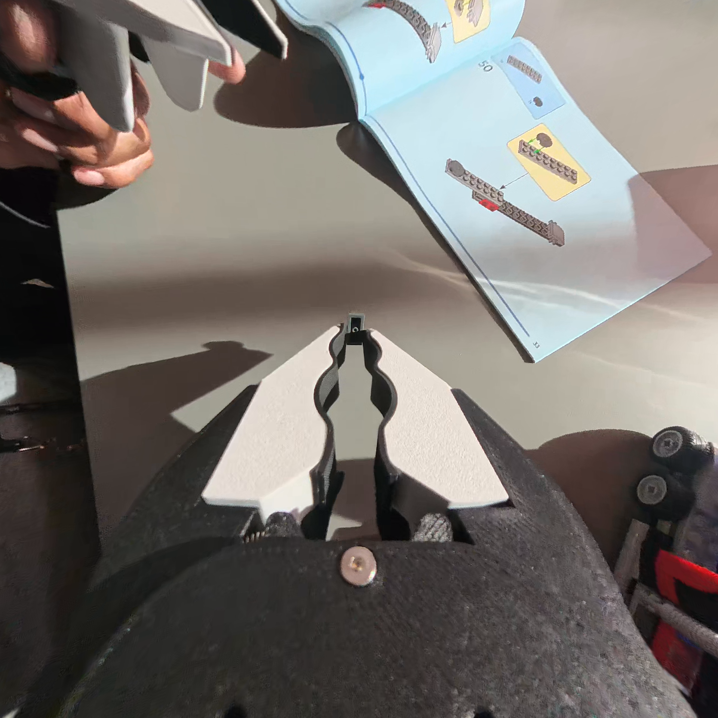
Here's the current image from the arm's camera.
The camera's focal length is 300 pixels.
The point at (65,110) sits 14.8 cm from the camera.
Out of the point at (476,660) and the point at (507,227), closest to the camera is the point at (476,660).
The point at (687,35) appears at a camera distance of 20.9 cm.
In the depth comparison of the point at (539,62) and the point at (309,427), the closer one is the point at (309,427).
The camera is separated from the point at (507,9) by 19.4 cm.
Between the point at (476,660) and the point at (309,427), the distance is 5.5 cm.
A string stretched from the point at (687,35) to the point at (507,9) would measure 13.3 cm.
